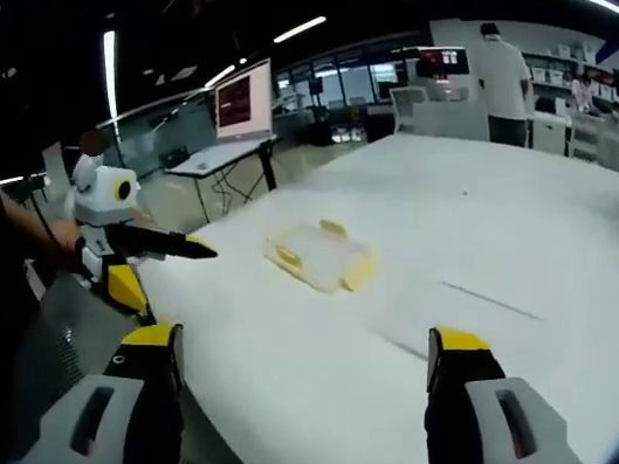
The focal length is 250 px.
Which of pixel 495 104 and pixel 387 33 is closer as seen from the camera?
pixel 495 104

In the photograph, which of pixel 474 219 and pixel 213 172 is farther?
pixel 213 172

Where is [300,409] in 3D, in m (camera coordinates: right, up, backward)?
(-0.007, -0.166, -0.187)

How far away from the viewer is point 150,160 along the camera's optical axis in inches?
173.54

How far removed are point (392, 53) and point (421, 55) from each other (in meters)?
2.493

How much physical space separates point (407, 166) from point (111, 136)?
5.933 meters

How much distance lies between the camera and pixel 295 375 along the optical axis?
0.728 ft

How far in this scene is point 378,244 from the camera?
1.269 ft

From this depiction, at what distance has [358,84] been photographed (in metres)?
4.537

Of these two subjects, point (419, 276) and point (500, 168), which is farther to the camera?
point (500, 168)

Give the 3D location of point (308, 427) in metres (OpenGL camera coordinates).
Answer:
(0.001, -0.174, -0.171)

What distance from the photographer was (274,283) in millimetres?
359

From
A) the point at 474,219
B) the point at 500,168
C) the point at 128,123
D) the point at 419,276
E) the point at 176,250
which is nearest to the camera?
the point at 176,250

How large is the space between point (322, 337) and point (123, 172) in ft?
0.974

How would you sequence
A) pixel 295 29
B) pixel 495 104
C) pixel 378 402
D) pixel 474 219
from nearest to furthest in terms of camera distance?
pixel 378 402 < pixel 474 219 < pixel 495 104 < pixel 295 29

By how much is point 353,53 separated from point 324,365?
576.8 centimetres

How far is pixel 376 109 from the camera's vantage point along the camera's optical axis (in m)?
4.146

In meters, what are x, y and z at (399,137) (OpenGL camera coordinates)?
(0.428, 0.441, -1.055)

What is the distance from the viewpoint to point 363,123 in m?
4.519

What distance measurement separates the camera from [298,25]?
11.264 ft

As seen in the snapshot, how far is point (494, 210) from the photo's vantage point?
38.5 cm

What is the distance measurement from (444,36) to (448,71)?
2.533 meters

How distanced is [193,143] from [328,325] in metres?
5.590
